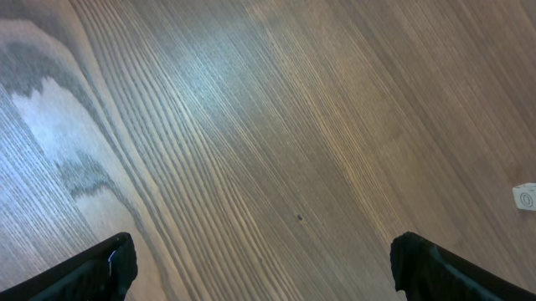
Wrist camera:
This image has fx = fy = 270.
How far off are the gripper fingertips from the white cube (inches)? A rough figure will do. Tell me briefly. About 17 in.
